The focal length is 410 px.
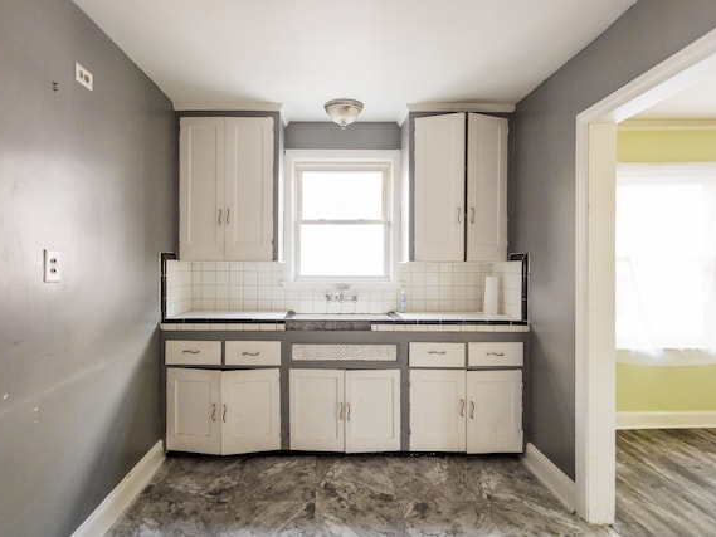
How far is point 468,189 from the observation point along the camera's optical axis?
297 cm

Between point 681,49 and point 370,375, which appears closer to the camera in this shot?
point 681,49

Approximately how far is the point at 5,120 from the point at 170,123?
5.06 feet

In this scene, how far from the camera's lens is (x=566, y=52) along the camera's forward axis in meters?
2.24

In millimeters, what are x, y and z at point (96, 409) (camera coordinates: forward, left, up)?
(1973, 1297, -699)

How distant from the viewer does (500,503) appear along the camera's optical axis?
7.64 ft

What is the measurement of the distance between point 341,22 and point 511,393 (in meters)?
2.51

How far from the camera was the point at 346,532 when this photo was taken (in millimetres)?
2046

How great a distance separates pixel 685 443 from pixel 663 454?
14.3 inches

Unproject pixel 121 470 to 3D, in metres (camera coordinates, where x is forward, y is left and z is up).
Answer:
(2.20, 1.31, -1.12)

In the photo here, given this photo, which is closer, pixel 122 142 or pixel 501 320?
pixel 122 142

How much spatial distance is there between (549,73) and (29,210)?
2782 millimetres

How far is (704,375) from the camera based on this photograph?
3491mm

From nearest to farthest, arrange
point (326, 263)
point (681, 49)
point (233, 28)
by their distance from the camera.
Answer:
1. point (681, 49)
2. point (233, 28)
3. point (326, 263)

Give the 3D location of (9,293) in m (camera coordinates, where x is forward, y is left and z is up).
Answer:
(1.41, 1.25, -0.09)

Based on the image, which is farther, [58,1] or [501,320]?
[501,320]

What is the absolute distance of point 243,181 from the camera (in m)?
2.95

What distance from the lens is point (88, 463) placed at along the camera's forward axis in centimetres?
190

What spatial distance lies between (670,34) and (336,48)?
147 centimetres

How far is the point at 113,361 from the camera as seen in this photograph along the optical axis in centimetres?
214

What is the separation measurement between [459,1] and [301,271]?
2.21 metres

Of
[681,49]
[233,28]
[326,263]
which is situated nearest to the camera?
[681,49]

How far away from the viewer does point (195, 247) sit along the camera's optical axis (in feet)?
9.65
